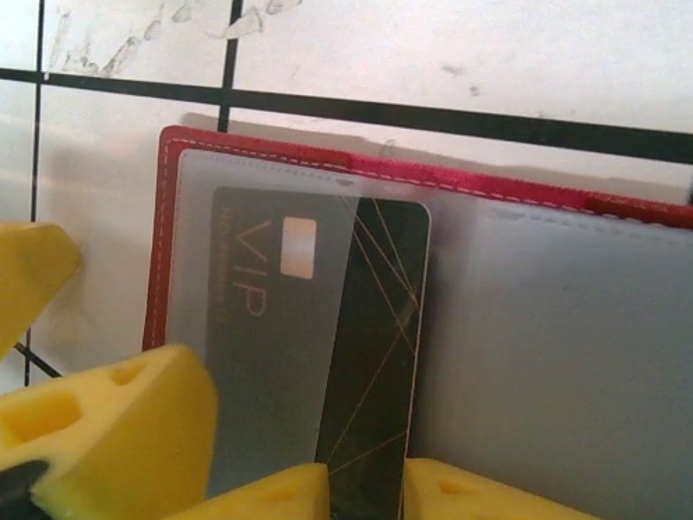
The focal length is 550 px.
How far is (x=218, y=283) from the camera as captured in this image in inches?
4.78

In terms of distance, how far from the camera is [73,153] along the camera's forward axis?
178 mm

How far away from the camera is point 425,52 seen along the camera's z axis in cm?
9.7

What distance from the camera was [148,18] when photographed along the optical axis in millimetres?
148

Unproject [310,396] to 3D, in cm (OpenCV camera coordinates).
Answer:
(-0.7, 2.6, 10.4)

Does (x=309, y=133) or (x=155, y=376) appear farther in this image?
(x=309, y=133)

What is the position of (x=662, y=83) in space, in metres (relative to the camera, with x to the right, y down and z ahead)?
(0.043, -0.024, 0.075)

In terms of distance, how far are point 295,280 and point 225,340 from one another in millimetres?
26

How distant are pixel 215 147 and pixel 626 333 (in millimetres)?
92

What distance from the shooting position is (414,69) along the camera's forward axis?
3.88 inches

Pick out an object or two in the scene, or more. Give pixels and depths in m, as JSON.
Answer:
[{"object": "card holder", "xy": [605, 365], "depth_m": 0.073}]

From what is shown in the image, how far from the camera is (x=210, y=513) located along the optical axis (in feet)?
0.233

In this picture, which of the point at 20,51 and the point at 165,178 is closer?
the point at 165,178

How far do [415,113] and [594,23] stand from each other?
0.102 feet

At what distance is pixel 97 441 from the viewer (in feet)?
0.238

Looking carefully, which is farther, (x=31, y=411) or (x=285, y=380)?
(x=285, y=380)

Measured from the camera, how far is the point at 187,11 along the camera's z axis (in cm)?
13.8

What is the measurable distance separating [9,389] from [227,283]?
160mm
